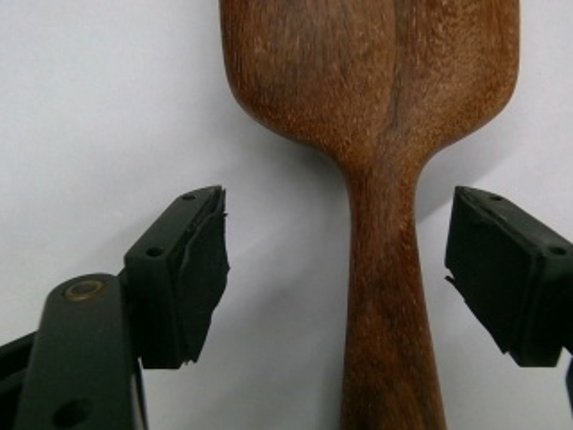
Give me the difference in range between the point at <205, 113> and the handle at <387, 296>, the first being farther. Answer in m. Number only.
0.038

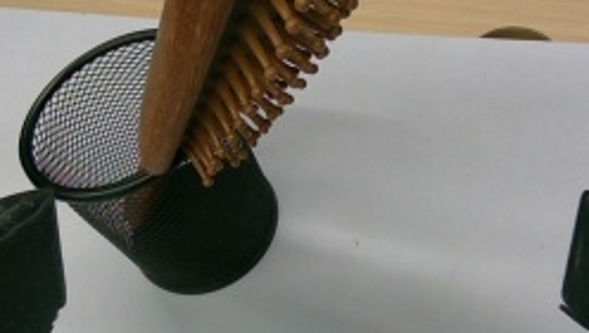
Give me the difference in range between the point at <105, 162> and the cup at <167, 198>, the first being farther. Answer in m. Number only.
0.045

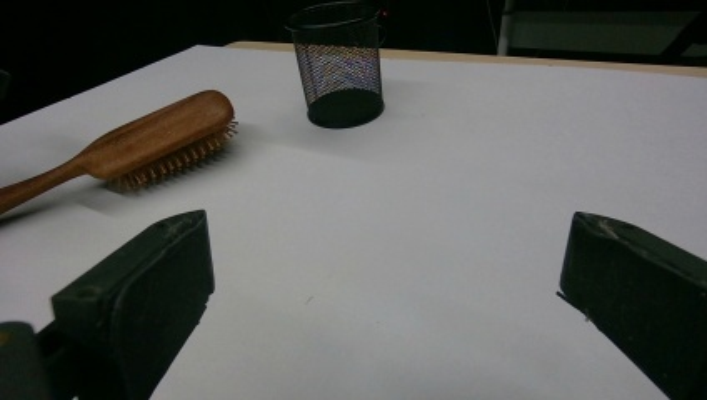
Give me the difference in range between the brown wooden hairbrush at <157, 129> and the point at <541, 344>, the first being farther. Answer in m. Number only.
0.132

